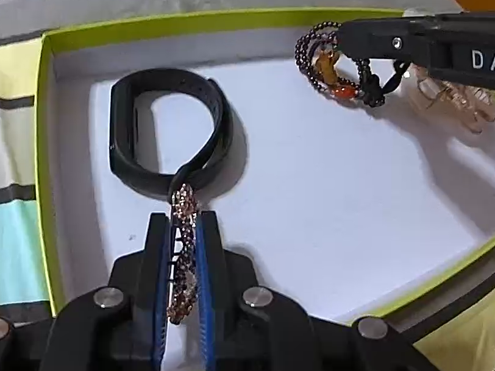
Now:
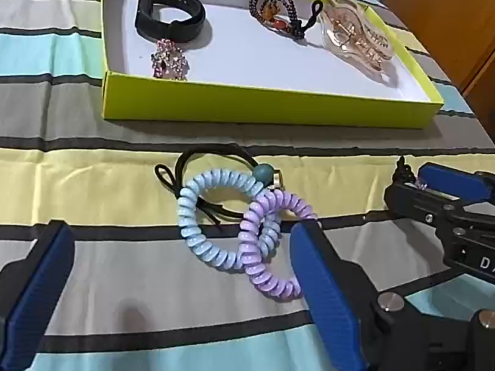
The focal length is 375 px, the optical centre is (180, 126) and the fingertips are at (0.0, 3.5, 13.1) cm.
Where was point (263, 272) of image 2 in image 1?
out of view
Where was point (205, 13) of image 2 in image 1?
[229, 106]
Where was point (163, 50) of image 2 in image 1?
[181, 218]
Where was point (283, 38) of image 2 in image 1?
[352, 112]
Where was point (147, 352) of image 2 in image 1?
out of view
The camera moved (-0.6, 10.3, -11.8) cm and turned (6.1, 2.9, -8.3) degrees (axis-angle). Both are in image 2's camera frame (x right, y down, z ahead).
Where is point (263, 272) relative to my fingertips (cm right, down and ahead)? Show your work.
In image 1: out of view, so can't triangulate
Depth by eye ≈ 16.3 cm
Right of the camera ≈ 3.9 cm
Down from the camera ≈ 6.8 cm
From the fingertips = (right, down, depth) − fingertips = (3.9, 6.8, 16.3) − (0.0, 3.5, 13.1) = (3.9, 3.3, 3.2) cm
Between the fingers? no
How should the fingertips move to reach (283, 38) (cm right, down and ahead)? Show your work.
In image 1: (352, 112)
Lens distortion: large, but it has little effect on this depth
Corrected for the turn = (352, 112) rotated by (-6.1, -2.9, 8.3) degrees = (328, 175)
Shift in y = 175 − 38 = 137 px
Pixels from centre = 175 − 126 = 49 px
Depth = (focal length × move down − pixels from centre × move ahead) ÷ shift = (375 × 10.3 − 49 × (-11.8)) ÷ 137 = (3862.5 − (-578.2)) ÷ 137 = 4440.7 ÷ 137 = 32.4 cm
Right of the camera ≈ 9.4 cm
Down from the camera ≈ -8.0 cm
From the fingertips = (right, down, depth) − fingertips = (9.4, -8.0, 32.4) − (0.0, 3.5, 13.1) = (9.4, -11.5, 19.3) cm
Between the fingers? no
